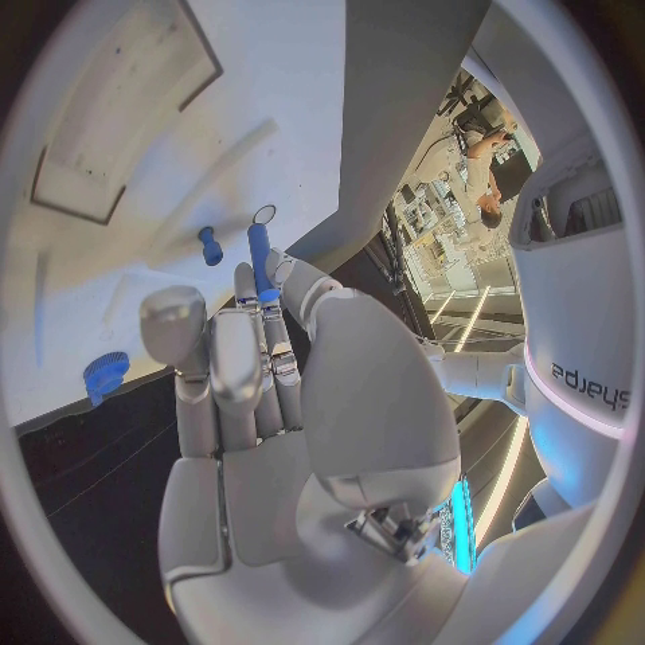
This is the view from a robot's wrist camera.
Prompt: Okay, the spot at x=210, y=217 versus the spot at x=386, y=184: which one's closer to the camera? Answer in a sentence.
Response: Pretty sure it's the spot at x=210, y=217.

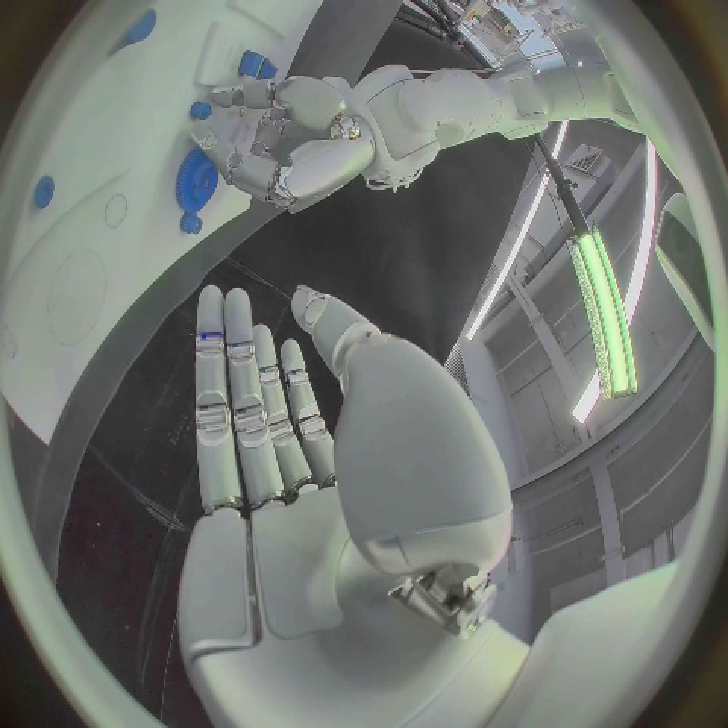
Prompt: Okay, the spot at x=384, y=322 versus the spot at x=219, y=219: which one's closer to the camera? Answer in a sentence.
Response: Pretty sure it's the spot at x=219, y=219.

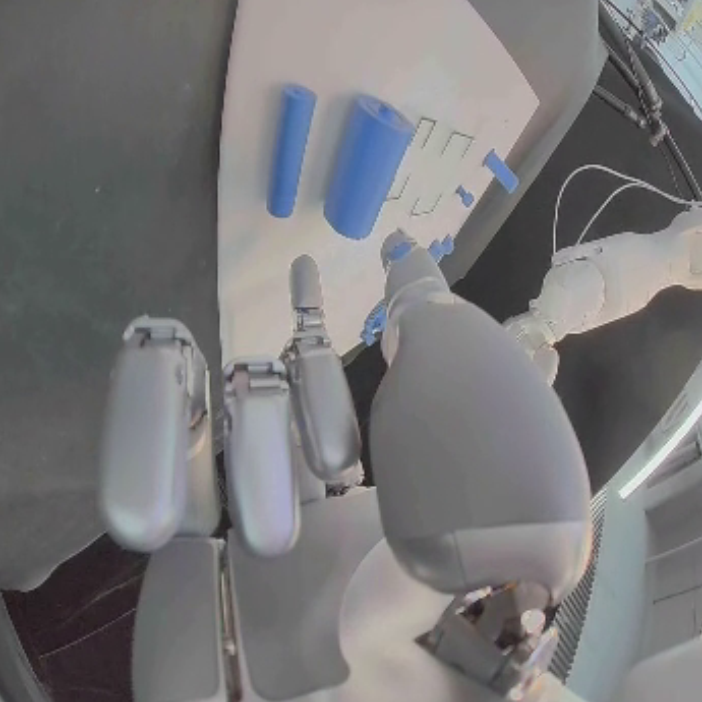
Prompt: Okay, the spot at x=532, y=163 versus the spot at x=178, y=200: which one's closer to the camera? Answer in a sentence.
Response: Pretty sure it's the spot at x=178, y=200.

